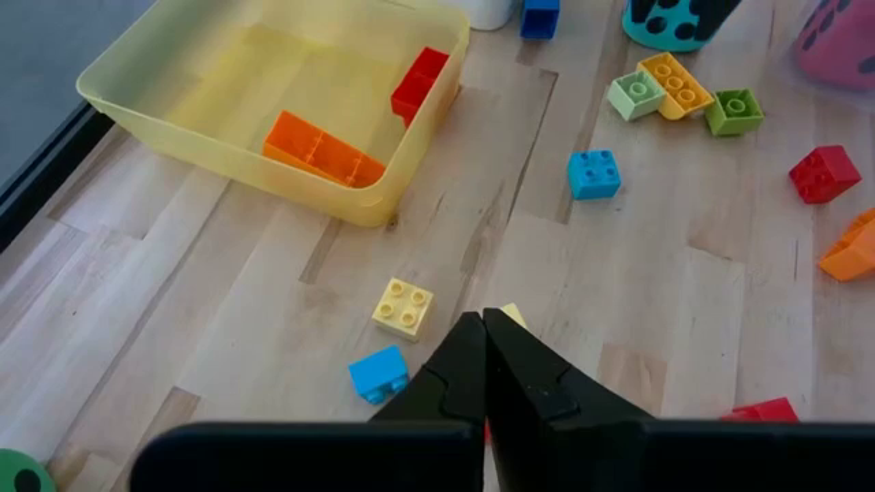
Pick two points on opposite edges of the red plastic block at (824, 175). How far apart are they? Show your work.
Physical size ≈ 3.6 cm
Edges: (810, 154), (837, 195)
Size in pixels = sqrt((837 - 810)^2 + (195 - 154)^2) = 49 px
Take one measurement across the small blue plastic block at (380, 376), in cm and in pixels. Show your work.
Physical size ≈ 3.2 cm
Edges: (355, 388), (404, 365)
Size in pixels = sqrt((404 - 355)^2 + (388 - 365)^2) = 54 px
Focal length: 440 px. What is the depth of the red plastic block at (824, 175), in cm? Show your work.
Depth = focal length * physical size / size in pixels = 440 * 3.6 / 49 = 32.3 cm
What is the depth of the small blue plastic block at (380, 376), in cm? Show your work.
Depth = focal length * physical size / size in pixels = 440 * 3.2 / 54 = 26.1 cm
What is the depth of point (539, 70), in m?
0.412
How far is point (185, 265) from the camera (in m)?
0.332
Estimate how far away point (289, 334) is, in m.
0.308
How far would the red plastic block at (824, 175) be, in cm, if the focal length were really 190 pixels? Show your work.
Depth = focal length * physical size / size in pixels = 190 * 3.6 / 49 = 14.0 cm
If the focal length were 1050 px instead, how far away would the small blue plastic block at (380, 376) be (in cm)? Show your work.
Depth = focal length * physical size / size in pixels = 1050 * 3.2 / 54 = 62.2 cm
